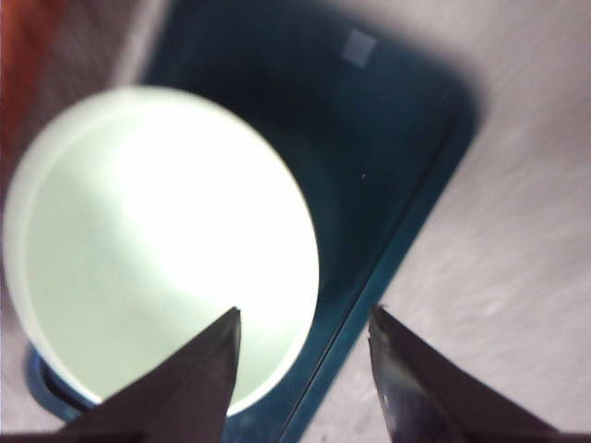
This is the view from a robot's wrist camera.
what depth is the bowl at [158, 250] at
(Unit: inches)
9.1 in.
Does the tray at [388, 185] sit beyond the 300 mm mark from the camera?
no
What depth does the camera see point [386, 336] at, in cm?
Maybe 10.4 cm.
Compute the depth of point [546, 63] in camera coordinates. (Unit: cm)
20.8 cm.
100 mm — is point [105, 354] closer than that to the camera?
no
